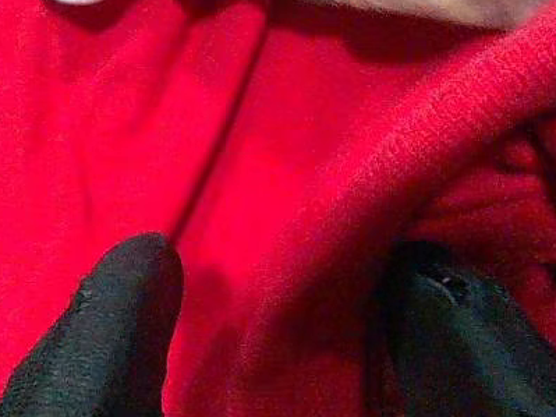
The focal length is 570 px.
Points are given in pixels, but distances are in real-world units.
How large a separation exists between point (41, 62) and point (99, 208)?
65 millimetres

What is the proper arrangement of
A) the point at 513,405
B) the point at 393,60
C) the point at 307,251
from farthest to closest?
the point at 393,60
the point at 307,251
the point at 513,405

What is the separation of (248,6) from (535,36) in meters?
0.100

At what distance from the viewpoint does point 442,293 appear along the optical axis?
3.04 inches

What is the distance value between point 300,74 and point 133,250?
79 mm

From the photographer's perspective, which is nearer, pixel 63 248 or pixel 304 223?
pixel 304 223

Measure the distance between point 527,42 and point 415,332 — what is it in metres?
0.041

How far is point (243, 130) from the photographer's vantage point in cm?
15.3

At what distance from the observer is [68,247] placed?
0.543 feet

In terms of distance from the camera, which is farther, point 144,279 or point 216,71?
point 216,71

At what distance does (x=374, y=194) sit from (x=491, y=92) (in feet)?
0.064

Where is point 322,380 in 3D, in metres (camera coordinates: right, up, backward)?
(0.008, -0.030, -0.100)

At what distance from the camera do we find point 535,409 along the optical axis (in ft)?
0.204

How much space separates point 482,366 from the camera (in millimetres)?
69

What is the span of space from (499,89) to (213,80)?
0.099m

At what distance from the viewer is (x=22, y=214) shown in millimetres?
177

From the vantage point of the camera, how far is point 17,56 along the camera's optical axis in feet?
0.656

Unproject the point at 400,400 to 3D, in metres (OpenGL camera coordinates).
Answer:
(0.022, -0.034, -0.101)

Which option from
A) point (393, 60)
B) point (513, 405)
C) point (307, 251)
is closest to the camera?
point (513, 405)

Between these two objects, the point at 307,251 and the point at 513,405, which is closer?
the point at 513,405

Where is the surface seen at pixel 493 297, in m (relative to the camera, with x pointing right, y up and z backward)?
(0.028, -0.012, -0.076)

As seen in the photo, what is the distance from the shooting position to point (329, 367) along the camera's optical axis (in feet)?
0.326

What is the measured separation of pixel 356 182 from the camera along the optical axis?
0.266 feet
